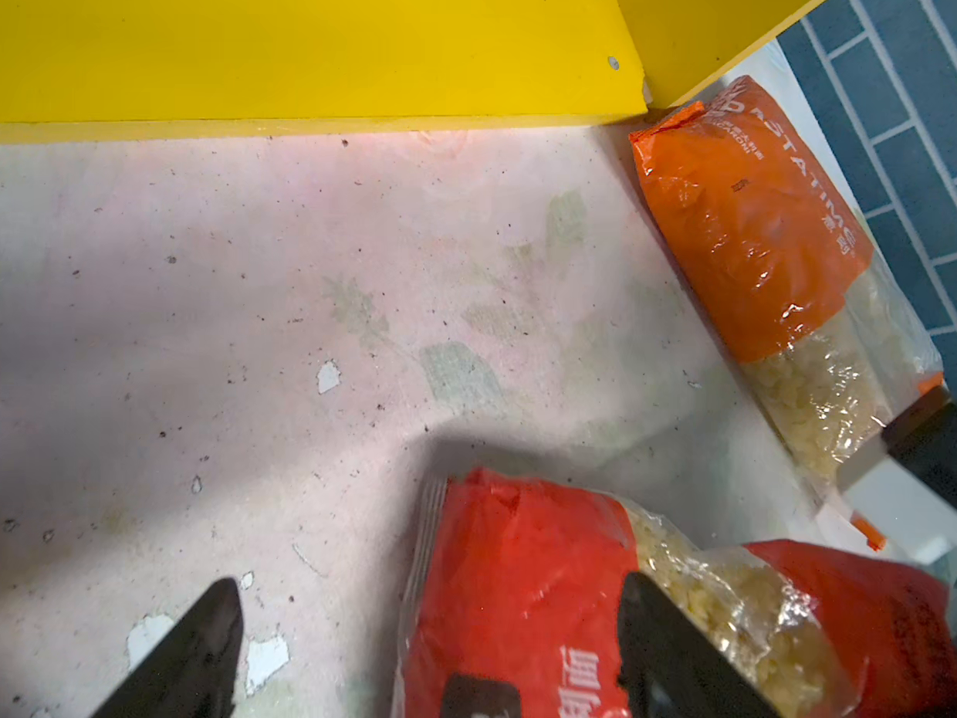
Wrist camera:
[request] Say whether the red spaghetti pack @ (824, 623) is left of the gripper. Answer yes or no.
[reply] No.
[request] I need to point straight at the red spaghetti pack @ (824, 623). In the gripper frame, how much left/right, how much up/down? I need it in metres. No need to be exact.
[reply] It's 0.14 metres right and 0.09 metres down.
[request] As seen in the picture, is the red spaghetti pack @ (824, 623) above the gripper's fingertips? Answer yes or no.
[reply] No.
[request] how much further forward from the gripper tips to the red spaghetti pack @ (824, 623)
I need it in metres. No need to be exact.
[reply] 0.05 metres from the fingertips.
